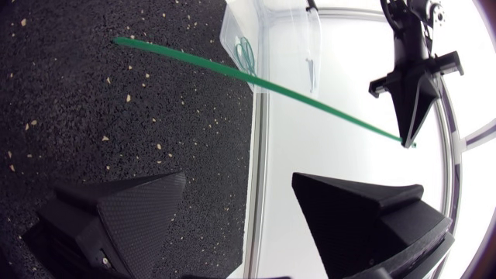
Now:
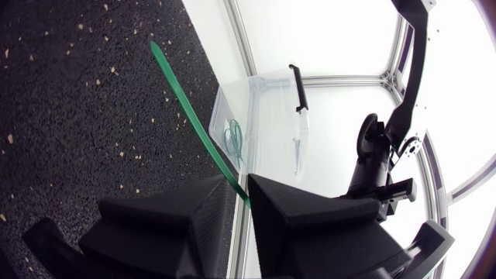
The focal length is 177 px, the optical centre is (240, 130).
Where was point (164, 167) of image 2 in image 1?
[176, 59]
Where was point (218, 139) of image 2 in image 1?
[230, 51]
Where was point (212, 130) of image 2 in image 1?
[224, 41]
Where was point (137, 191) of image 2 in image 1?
[148, 75]
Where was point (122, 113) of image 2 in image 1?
[135, 4]
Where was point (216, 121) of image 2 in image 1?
[227, 33]
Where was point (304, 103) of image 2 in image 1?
[313, 4]
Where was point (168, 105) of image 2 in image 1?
[178, 6]
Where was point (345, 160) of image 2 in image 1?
[359, 86]
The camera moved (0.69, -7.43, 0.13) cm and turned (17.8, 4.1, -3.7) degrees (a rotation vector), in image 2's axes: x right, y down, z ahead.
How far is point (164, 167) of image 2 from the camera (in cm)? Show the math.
Match in image 1: (176, 59)
Lens distortion: too large to triangulate
Depth ≈ 20.1 cm
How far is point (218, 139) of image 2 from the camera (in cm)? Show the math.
Match in image 1: (230, 51)
Lens distortion: too large to triangulate
Depth ≈ 36.6 cm
